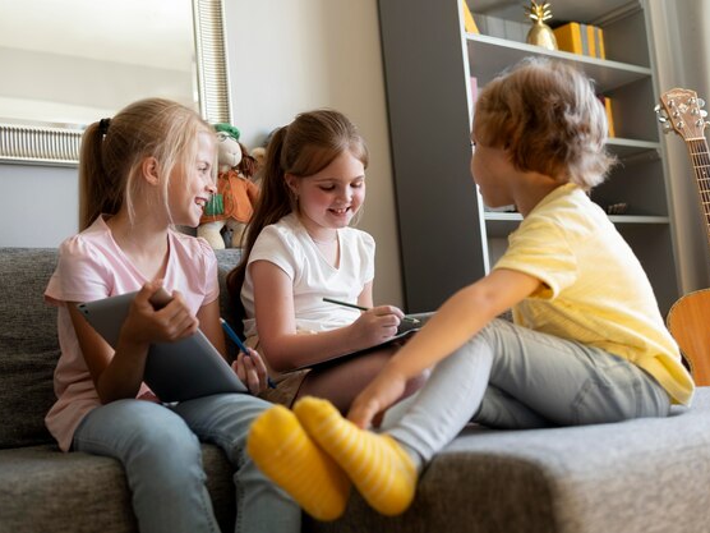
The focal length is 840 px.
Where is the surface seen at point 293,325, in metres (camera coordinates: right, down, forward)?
(-0.11, 0.11, 1.53)

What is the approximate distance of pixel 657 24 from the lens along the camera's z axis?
2993 millimetres

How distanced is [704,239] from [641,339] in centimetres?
200

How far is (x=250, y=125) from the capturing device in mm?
2409

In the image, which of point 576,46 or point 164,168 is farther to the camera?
point 576,46

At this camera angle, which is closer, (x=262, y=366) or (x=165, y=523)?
(x=165, y=523)

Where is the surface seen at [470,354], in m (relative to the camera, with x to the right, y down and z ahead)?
(0.14, 0.10, 1.00)

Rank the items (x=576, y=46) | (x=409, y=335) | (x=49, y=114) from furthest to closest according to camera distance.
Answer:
(x=576, y=46) → (x=49, y=114) → (x=409, y=335)

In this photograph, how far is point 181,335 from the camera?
1.18 meters

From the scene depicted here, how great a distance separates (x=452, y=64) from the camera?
2.41m

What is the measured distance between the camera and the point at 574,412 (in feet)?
3.52

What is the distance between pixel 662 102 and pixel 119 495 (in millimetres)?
1884

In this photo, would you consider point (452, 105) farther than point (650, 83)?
No

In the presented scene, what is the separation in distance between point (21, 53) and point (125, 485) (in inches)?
52.9

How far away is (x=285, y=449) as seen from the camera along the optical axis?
0.82m

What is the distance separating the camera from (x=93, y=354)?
133 cm

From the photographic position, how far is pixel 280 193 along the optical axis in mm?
1756

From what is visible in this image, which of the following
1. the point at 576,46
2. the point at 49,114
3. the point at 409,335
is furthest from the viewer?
the point at 576,46

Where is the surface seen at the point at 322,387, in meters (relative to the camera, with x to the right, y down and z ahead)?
(-0.05, 0.20, 1.36)

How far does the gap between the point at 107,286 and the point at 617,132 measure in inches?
85.4

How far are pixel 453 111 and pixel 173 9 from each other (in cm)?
82

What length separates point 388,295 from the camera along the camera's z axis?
8.58 feet

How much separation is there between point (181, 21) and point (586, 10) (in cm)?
146
